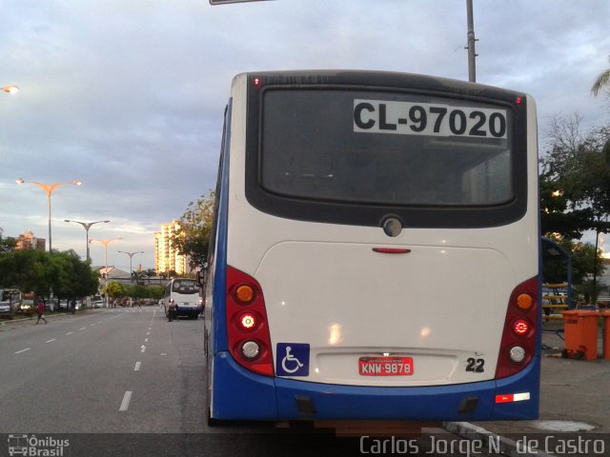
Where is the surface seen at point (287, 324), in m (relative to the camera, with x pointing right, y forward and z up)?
(-0.13, 4.89, -0.72)

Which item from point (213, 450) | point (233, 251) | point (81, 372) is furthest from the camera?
point (81, 372)

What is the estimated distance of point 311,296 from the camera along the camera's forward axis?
494 centimetres

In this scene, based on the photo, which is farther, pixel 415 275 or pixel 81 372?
pixel 81 372

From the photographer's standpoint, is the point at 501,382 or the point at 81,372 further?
the point at 81,372

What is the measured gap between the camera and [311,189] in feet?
16.6

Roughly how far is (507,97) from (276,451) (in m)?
4.10

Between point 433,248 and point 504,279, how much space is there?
0.64 meters

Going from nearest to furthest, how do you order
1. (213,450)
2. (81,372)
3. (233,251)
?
(233,251), (213,450), (81,372)

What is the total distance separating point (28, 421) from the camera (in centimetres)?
801

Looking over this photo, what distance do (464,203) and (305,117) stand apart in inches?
57.0

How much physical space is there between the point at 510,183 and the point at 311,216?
5.61 ft

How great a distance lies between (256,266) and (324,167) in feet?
3.11

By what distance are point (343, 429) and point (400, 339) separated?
851mm

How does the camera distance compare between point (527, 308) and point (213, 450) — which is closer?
point (527, 308)

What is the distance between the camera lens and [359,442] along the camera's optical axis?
711 cm

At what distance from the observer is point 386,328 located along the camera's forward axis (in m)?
4.97

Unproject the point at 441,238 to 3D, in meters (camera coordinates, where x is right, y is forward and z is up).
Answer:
(1.07, 5.09, -0.08)

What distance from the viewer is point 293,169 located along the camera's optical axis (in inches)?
201

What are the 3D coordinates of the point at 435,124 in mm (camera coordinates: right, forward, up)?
(1058, 5305, 849)

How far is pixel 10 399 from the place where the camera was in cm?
970

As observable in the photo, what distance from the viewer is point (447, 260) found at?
5.09 meters

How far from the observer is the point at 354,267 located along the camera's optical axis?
496 centimetres
